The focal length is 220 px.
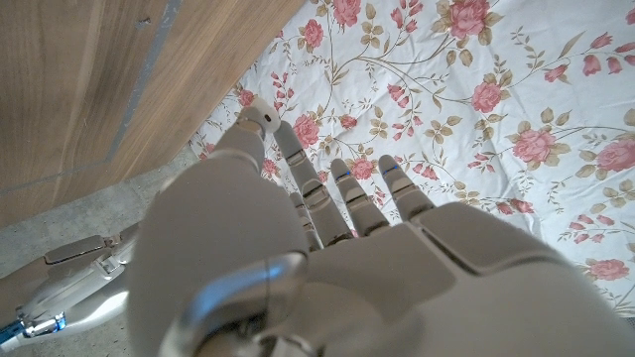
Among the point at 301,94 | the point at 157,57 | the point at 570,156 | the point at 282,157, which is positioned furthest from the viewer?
the point at 282,157

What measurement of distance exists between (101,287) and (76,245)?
9.2cm

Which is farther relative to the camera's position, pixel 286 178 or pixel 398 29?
pixel 286 178

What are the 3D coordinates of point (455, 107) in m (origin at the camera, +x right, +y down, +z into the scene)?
(0.280, -0.136, 0.431)

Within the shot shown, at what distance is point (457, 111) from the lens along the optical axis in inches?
17.02

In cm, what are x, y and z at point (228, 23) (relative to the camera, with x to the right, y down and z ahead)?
(-14.4, -25.4, 38.0)

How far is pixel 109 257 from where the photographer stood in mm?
205

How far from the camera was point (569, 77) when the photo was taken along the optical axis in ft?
1.142

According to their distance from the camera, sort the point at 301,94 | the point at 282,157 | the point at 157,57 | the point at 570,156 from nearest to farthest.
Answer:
the point at 157,57 < the point at 570,156 < the point at 301,94 < the point at 282,157

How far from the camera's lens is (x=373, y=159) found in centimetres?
56.2

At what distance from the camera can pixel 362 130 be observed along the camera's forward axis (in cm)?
54.6

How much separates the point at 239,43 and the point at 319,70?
0.600 ft

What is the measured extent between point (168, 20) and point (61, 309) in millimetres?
327

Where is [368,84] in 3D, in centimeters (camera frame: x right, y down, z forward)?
(12.5, -20.2, 49.0)

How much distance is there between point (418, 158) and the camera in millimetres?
515

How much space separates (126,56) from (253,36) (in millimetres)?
232

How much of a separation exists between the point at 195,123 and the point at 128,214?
0.367 m

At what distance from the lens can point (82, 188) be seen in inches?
23.86

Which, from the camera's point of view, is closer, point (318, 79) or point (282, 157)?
point (318, 79)

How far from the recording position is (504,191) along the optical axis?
17.90 inches

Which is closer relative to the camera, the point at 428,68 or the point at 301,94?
the point at 428,68

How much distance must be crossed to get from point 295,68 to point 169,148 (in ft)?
1.617

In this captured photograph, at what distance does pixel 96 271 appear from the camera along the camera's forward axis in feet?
0.645
